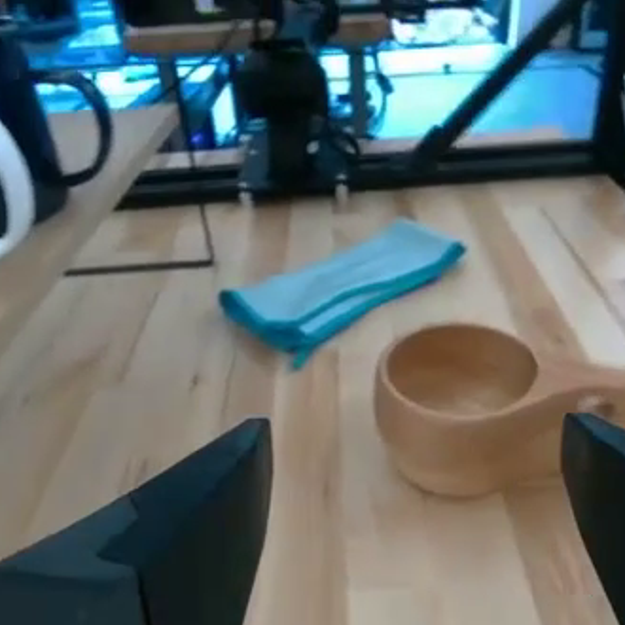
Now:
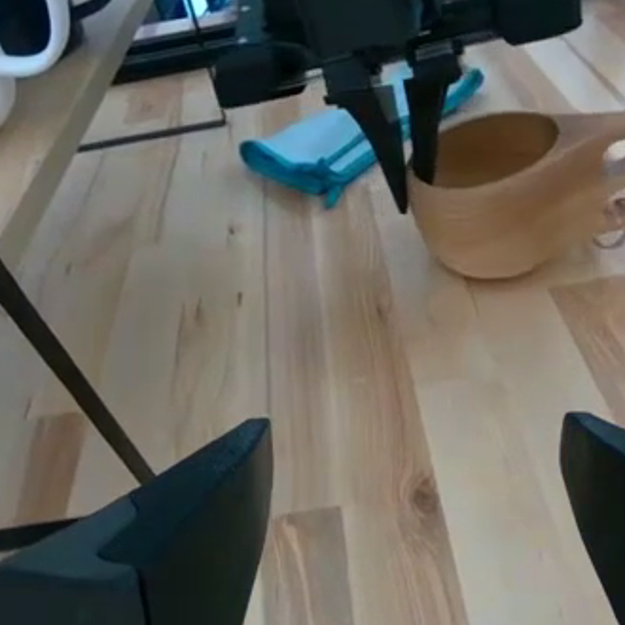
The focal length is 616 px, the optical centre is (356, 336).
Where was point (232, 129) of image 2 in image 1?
[217, 270]
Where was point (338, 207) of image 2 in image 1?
[304, 370]
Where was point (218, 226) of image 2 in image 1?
[183, 374]
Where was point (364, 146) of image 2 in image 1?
[339, 309]
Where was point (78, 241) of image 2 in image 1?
[42, 372]
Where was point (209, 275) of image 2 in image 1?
[162, 429]
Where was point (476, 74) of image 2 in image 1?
[458, 246]
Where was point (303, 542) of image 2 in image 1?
out of view
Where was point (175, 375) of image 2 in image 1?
hidden
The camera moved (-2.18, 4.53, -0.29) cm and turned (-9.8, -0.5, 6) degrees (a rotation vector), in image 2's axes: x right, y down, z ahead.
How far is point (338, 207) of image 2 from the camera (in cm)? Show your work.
Same point in image 1: (304, 370)
Lens distortion: small
Without the rotation = (304, 370) rotated by (9.8, 0.5, -6) degrees = (308, 270)
Parallax in y = 270 - 207 = 63 px
Pixels from centre = 270 - 336 = -66 px
Depth = (focal length × move down - pixels from centre × move ahead) / parallax = (616 × 4.53 - (-66) × (-0.29)) / 63 = (2790.48 - 19.14) / 63 = 2771.34 / 63 = 44.0 cm
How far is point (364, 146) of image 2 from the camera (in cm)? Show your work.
Same point in image 1: (339, 309)
Lens distortion: small
Without the rotation = (339, 309) rotated by (9.8, 0.5, -6) degrees = (336, 204)
Parallax in y = 204 - 146 = 58 px
Pixels from centre = 204 - 336 = -132 px
Depth = (focal length × move down - pixels from centre × move ahead) / parallax = (616 × 4.53 - (-132) × (-0.29)) / 58 = (2790.48 - 38.28) / 58 = 2752.2 / 58 = 47.5 cm
